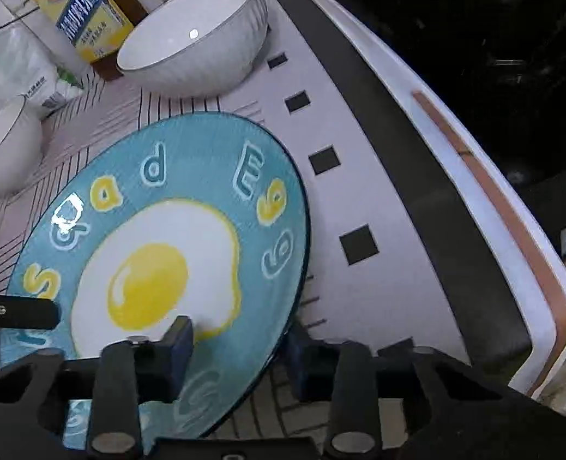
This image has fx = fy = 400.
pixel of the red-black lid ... not in the image
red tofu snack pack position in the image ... not found
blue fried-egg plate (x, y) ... <184, 205>
